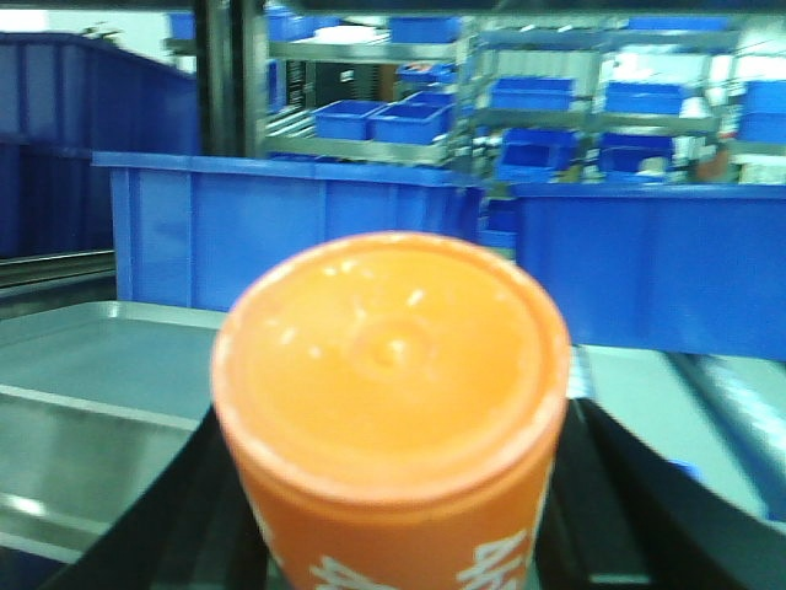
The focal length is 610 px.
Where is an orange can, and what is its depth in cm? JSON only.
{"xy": [391, 370], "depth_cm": 7.9}
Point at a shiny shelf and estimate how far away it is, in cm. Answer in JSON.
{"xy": [86, 370], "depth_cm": 44.7}
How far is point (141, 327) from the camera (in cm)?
55.1
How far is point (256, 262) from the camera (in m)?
0.553
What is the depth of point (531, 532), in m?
0.084
